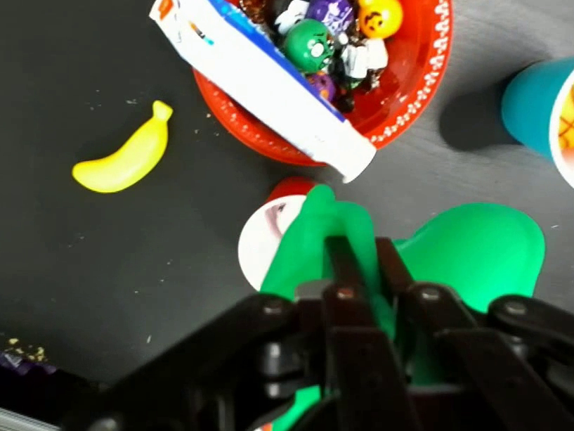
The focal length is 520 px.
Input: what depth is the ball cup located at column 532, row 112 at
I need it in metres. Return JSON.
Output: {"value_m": 0.343}
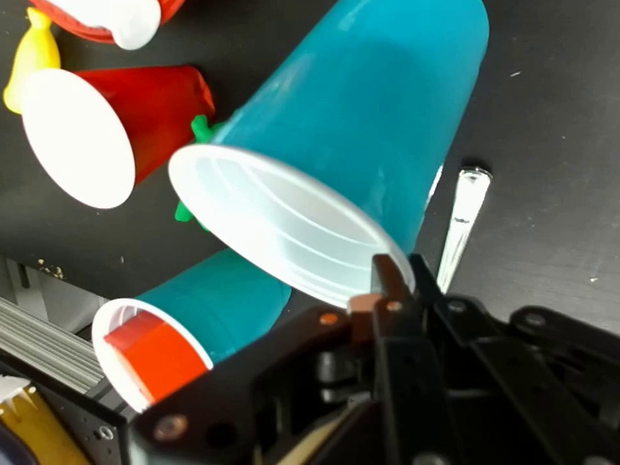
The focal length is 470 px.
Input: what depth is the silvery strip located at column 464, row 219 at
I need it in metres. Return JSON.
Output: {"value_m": 0.283}
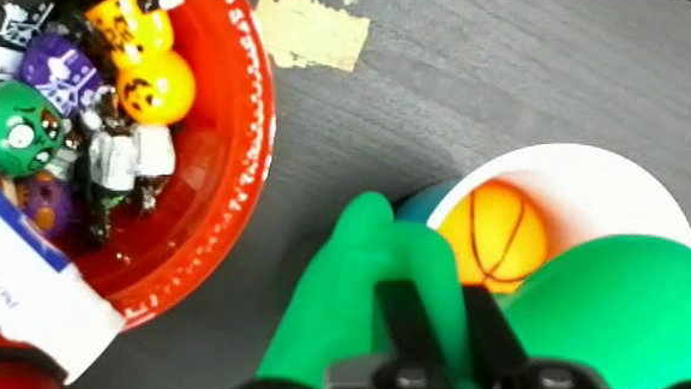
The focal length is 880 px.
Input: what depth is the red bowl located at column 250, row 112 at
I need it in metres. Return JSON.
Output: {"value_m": 0.333}
